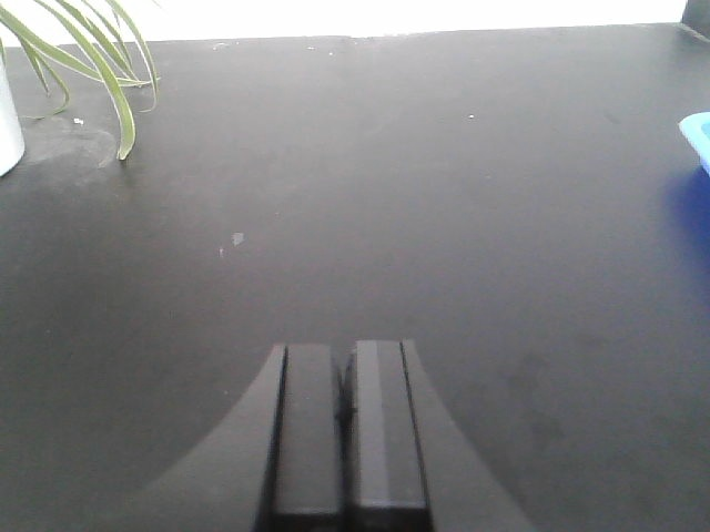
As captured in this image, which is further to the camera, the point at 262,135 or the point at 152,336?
the point at 262,135

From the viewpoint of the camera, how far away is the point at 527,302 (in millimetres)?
324

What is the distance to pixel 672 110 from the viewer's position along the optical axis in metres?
0.520

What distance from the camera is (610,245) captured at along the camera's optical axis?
361 mm

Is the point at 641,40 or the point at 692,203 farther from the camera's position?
the point at 641,40

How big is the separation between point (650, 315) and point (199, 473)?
0.304 m

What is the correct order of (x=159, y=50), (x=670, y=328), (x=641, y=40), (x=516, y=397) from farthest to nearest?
(x=159, y=50), (x=641, y=40), (x=670, y=328), (x=516, y=397)

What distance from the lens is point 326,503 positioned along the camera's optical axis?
77 mm

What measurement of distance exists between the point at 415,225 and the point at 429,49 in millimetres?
394

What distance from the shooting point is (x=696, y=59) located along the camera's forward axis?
62.6cm

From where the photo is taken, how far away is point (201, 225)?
15.95 inches

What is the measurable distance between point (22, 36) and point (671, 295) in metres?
0.581

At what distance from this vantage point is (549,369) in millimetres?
283

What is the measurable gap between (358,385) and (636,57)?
68.1cm

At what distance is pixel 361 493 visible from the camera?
77 mm

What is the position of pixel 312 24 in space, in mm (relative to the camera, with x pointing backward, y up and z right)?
(-774, 307, -42)

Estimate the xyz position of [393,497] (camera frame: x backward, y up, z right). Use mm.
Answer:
(-75, -35, 7)

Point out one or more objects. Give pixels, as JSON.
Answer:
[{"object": "white pot", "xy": [8, 115]}]
